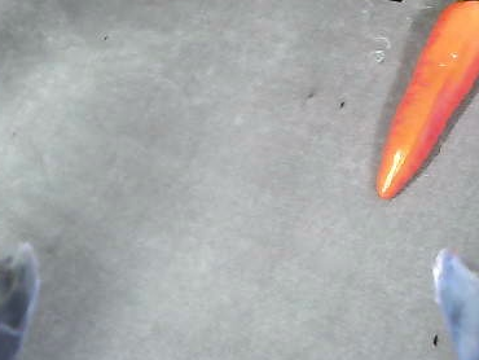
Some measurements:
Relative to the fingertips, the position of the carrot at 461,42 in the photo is higher.
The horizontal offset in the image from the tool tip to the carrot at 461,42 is 14 centimetres to the right.
